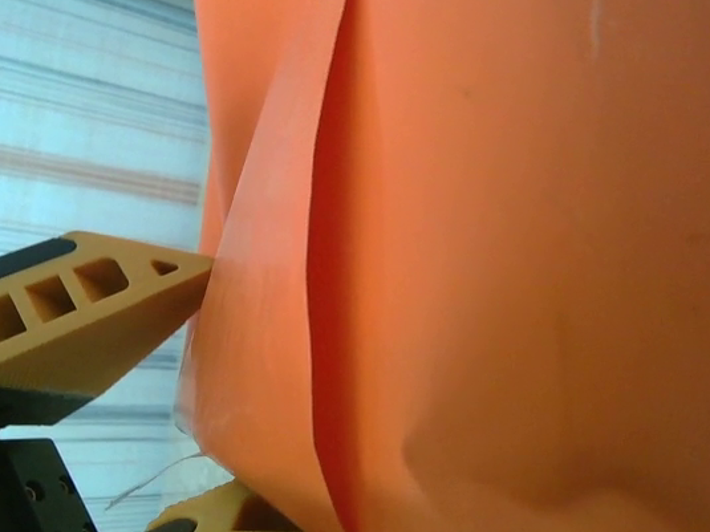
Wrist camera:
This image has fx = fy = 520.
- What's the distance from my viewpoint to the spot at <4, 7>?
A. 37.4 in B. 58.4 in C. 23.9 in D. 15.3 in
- C
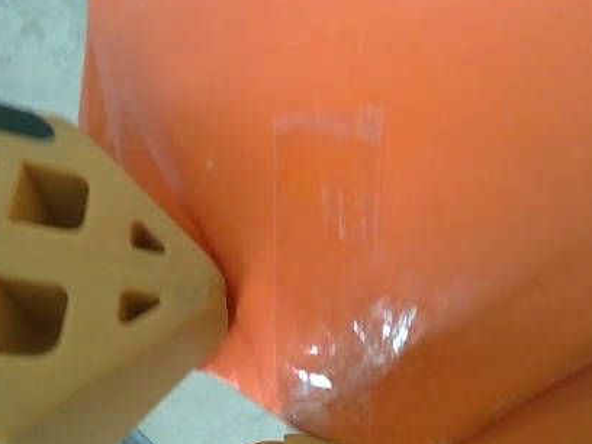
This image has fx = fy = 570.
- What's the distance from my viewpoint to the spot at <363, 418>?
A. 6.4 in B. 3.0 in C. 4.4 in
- B
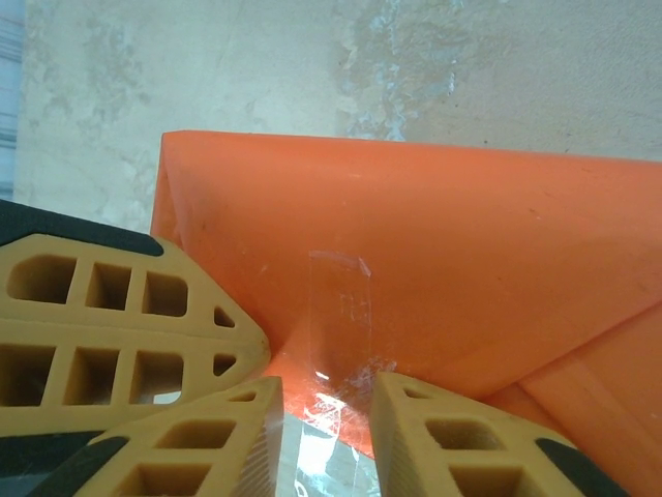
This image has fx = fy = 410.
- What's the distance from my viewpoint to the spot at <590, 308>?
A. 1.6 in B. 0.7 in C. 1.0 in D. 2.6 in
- D
